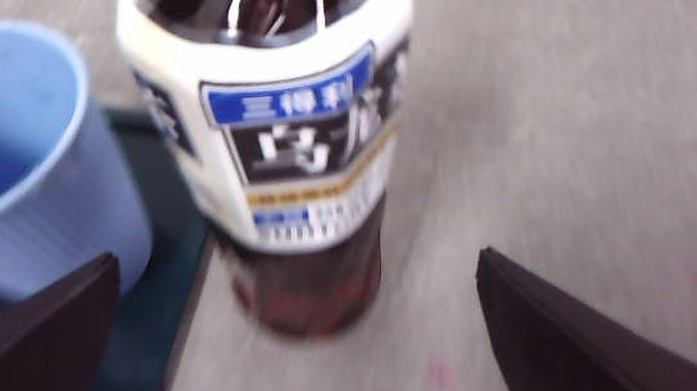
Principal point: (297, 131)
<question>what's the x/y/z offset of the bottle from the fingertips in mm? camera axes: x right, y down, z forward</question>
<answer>-6, -52, -23</answer>
